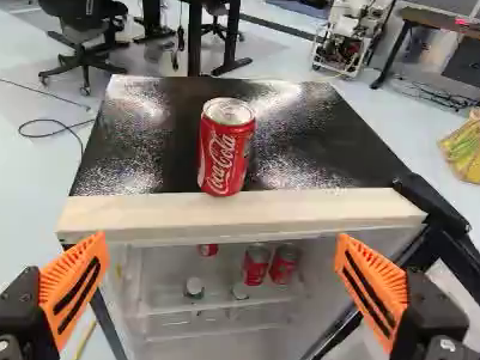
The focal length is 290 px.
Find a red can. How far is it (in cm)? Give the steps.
Pixel: (225, 146)
Endpoints: (224, 195), (229, 98)
Span in pixels = √((229 - 224)² + (195 - 98)²) = 97 px
Actual span ≈ 10.8 cm
Distance from the camera = focal length × actual span / span in pixels = 290 × 10.8 / 97 = 32.3 cm
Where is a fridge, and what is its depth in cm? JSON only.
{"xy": [152, 136], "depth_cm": 42.6}
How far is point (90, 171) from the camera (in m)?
0.36
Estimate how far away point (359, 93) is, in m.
2.61
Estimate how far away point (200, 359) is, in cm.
88.1
